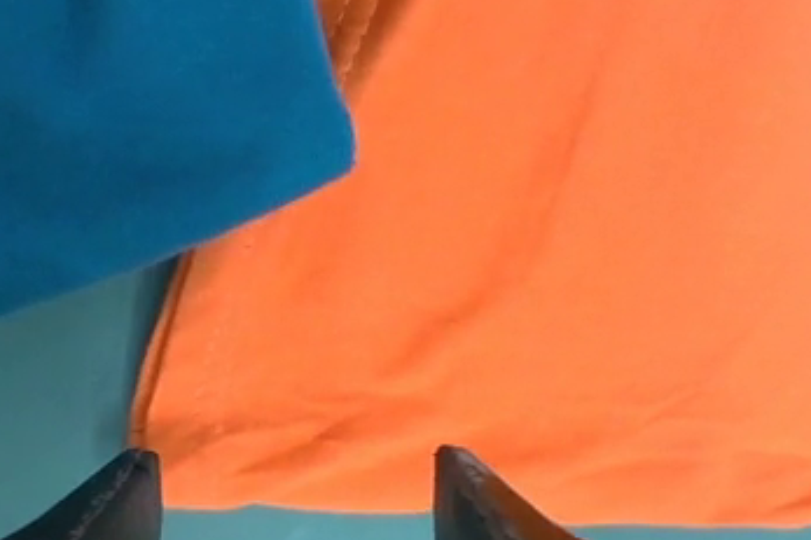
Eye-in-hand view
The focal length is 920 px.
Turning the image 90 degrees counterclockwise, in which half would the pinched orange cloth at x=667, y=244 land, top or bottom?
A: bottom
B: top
B: top
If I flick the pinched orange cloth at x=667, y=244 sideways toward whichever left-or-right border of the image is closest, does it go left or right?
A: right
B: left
A: right
